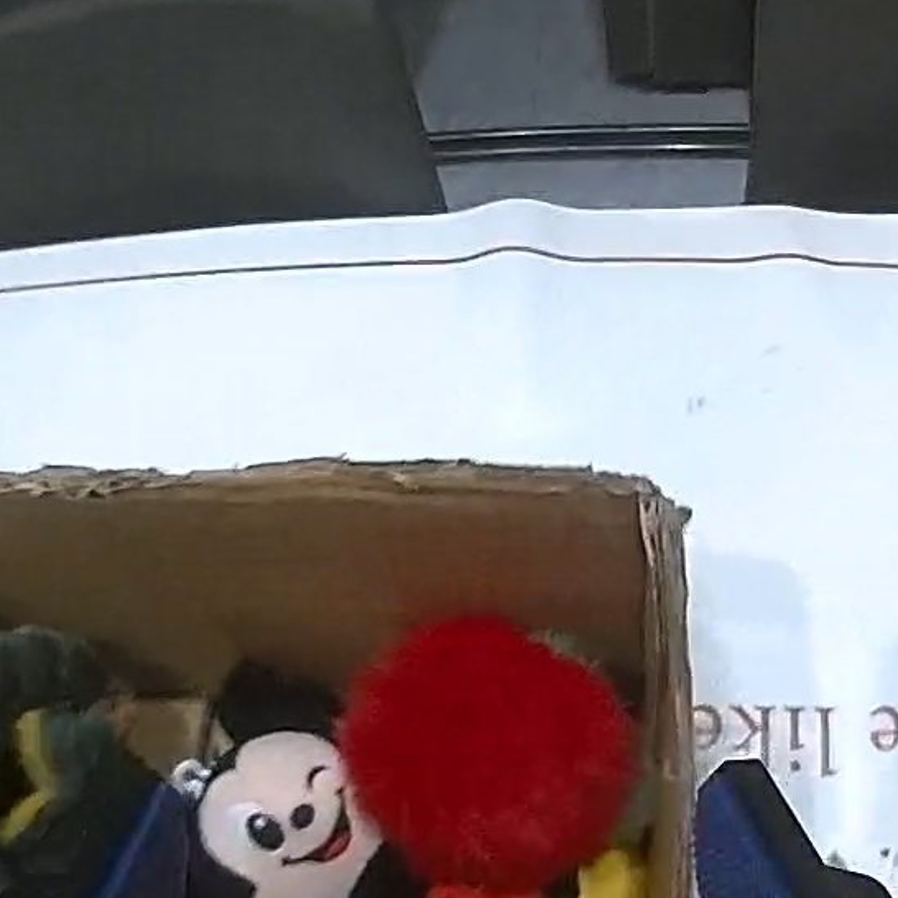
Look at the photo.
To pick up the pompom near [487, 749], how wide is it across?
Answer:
Close to 6.9 centimetres.
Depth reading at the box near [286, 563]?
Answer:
26.1 centimetres or so.
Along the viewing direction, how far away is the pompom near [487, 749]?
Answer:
About 24.9 centimetres.
